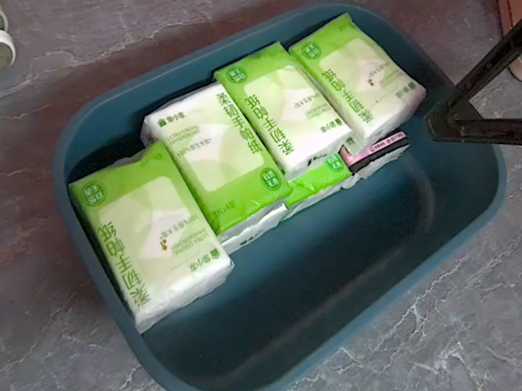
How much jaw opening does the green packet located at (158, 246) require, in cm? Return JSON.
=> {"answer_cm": 5.0}
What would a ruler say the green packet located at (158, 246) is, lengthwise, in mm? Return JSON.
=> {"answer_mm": 73}
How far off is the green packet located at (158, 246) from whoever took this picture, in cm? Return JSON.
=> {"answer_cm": 25.1}
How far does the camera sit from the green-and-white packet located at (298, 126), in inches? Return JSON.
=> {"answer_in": 11.9}
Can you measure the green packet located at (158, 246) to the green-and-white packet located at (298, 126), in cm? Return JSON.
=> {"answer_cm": 10.7}
